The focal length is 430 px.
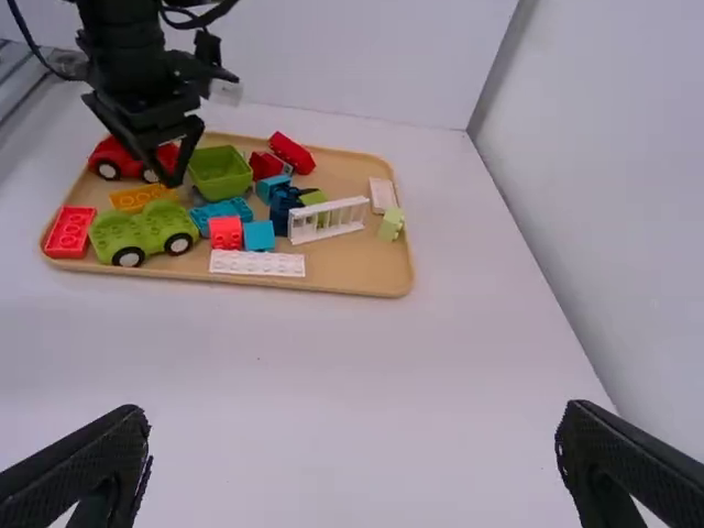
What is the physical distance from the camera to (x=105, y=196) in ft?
1.579

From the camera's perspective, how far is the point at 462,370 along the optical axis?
420 mm

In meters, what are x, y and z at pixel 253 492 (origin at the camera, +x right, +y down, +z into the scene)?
(-0.072, 0.160, 0.308)

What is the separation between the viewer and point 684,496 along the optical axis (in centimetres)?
6.1

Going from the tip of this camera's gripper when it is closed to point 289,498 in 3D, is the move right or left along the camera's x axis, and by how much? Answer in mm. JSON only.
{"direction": "left", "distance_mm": 47}

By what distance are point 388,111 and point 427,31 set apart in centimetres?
13.9

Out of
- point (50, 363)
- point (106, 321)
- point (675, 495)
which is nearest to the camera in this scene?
point (675, 495)

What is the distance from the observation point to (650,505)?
68 mm

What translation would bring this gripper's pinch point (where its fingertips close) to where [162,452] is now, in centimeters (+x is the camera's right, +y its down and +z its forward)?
(-14.1, 10.0, 21.9)

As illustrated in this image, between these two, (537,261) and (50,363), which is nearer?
(50,363)

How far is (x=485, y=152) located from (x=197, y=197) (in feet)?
1.693

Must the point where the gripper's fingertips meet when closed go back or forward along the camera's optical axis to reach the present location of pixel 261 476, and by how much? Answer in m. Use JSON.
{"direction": "forward", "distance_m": 0.222}

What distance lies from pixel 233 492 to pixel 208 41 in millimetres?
397

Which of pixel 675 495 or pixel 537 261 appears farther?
pixel 537 261

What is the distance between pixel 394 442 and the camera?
0.356 meters

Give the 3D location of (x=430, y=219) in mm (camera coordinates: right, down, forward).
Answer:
(104, -67, 580)

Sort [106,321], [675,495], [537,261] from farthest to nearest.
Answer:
1. [537,261]
2. [106,321]
3. [675,495]

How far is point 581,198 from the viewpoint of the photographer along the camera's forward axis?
0.530 m

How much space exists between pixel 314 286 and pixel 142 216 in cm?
18.9

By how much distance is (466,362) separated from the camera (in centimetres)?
42.8

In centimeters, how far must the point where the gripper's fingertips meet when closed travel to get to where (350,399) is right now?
29.0

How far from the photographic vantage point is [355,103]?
73.2cm

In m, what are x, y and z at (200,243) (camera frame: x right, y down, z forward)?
(-0.162, -0.027, 0.459)

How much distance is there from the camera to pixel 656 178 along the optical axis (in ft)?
1.414

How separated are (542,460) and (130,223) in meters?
0.444

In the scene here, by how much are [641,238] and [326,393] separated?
35.8 centimetres
